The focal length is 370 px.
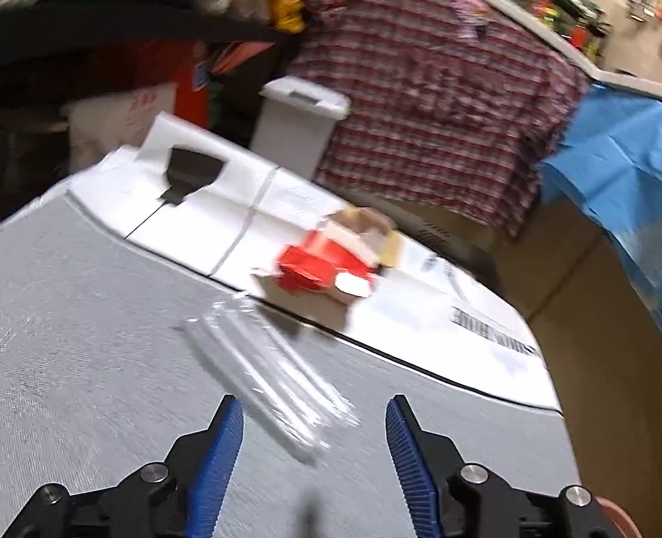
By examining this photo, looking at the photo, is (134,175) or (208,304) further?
(134,175)

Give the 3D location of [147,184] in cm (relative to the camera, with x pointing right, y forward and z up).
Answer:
(-15.2, 27.5, 7.4)

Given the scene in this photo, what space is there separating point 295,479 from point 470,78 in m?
1.024

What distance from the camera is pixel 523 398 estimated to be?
253 millimetres

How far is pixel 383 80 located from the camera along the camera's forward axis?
0.898m

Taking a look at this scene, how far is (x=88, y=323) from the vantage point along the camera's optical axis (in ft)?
0.527

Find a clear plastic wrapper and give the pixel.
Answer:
(268,375)

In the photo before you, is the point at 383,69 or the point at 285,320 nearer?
the point at 285,320

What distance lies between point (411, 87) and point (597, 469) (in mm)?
966

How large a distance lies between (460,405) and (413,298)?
0.095m

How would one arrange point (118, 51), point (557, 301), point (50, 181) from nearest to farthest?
point (50, 181)
point (118, 51)
point (557, 301)

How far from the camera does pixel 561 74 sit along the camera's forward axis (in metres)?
0.775

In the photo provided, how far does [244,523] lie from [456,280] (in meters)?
0.273

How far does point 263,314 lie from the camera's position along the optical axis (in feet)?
0.733

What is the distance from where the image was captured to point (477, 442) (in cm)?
20.5

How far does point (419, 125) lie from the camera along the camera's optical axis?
0.950 m

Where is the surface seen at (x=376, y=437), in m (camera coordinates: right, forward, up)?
(0.026, 0.184, -0.091)

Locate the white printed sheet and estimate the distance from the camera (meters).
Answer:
(220, 208), 0.282 meters

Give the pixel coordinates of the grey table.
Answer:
[16, 399]

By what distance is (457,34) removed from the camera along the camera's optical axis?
0.797m

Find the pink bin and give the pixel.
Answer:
(625, 525)
